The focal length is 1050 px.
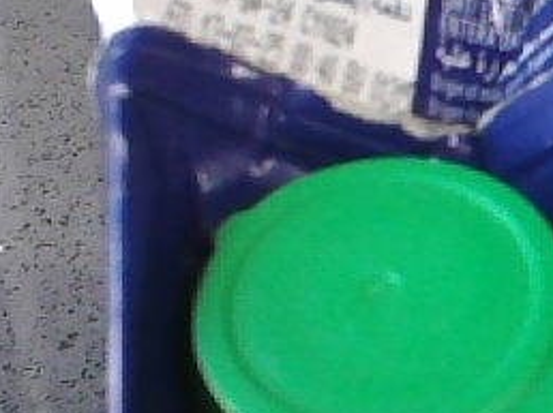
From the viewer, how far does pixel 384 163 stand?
8.3 centimetres

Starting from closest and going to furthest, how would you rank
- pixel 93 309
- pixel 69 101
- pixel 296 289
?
pixel 296 289 → pixel 93 309 → pixel 69 101

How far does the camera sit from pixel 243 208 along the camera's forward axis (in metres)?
0.086

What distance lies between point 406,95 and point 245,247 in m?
0.020

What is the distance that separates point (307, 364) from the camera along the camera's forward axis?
7.6cm

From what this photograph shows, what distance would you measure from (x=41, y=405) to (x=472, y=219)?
26.4 centimetres

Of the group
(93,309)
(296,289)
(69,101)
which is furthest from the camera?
(69,101)

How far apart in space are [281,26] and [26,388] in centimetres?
26.1

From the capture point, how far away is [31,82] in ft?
1.460

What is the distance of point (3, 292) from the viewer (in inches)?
14.11

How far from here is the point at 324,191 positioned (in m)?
0.083

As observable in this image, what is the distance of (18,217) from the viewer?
385 mm

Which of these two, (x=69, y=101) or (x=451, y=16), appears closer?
(x=451, y=16)

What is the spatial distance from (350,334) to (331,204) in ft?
0.036

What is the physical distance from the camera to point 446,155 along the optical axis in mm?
90

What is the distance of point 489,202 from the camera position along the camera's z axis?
8.0 cm

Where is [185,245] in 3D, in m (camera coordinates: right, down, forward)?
(-0.007, 0.003, 0.083)

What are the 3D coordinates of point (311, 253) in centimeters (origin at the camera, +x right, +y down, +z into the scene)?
(0.3, 0.4, 8.1)

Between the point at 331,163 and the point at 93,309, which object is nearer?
the point at 331,163

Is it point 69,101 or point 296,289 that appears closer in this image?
point 296,289

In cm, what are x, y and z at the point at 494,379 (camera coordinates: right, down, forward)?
(1.5, 1.2, 7.3)
